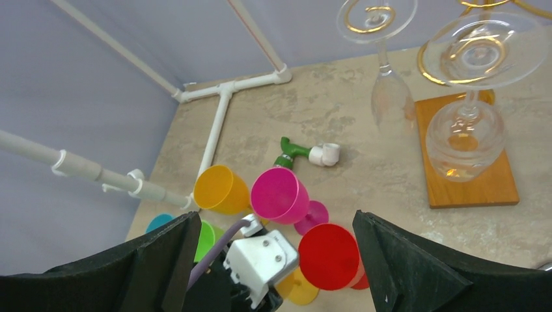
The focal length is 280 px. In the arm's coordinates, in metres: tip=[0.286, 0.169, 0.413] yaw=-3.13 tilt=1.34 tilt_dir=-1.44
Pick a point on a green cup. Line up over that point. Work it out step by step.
Green cup: at (211, 232)
Where the gripper would land: (389, 280)
Gap right in the picture ~ -0.249 m
Gap up in the picture ~ 0.073 m
Picture right, in the arm's axes = (cos(yaw), sin(yaw)) = (cos(-3.13), sin(-3.13)) = (-1.000, -0.012)
Picture up, in the arm's axes = (-sin(yaw), cos(yaw)) = (0.012, -1.000)
Move = gap right * picture right + gap up * picture up = -0.249 * (-1.000, -0.012) + 0.073 * (0.012, -1.000) = (0.250, -0.070) m
New position = tip + move = (0.286, 0.169) + (0.250, -0.070) = (0.536, 0.099) m
Length of the move = sqrt(0.250**2 + (-0.070)**2) = 0.260 m
Lined up already (within 0.02 m)? 0.260 >= 0.02, so no
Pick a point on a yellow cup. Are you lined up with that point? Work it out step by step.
Yellow cup: at (211, 190)
Where the gripper would land: (389, 280)
Gap right in the picture ~ -0.276 m
Gap up in the picture ~ 0.161 m
Picture right, in the arm's axes = (cos(yaw), sin(yaw)) = (cos(-3.13), sin(-3.13)) = (-1.000, -0.012)
Picture up, in the arm's axes = (-sin(yaw), cos(yaw)) = (0.012, -1.000)
Move = gap right * picture right + gap up * picture up = -0.276 * (-1.000, -0.012) + 0.161 * (0.012, -1.000) = (0.278, -0.158) m
New position = tip + move = (0.286, 0.169) + (0.278, -0.158) = (0.564, 0.011) m
Length of the move = sqrt(0.278**2 + (-0.158)**2) = 0.320 m
Lined up (within 0.02 m)? 0.320 >= 0.02, so no
